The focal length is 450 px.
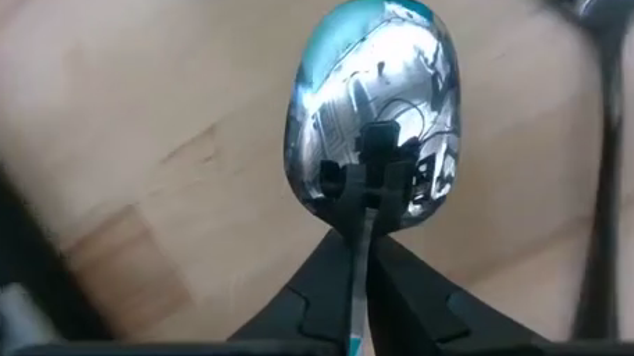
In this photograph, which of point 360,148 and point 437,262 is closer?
point 360,148

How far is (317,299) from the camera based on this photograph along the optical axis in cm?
7.0

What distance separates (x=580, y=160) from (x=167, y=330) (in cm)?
13.6

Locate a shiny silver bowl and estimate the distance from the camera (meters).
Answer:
(376, 96), 0.090 meters

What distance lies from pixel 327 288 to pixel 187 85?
8.3 cm

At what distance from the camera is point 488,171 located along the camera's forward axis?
0.399 feet

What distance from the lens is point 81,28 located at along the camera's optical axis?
133 mm

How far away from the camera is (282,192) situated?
0.437ft

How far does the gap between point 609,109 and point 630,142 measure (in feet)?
0.034

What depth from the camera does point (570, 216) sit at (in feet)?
0.395

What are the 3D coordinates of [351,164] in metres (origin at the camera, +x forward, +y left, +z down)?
(0.093, -0.007, -0.003)

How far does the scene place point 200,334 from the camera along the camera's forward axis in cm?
14.9

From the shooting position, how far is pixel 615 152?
0.376 feet

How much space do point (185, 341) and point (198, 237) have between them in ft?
0.133

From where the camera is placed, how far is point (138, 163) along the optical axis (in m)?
0.140

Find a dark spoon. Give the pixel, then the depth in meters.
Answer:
(609, 81), 0.111 meters

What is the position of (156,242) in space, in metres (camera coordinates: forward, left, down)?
(0.145, 0.052, 0.021)

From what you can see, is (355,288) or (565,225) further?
(565,225)

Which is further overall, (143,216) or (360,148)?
(143,216)
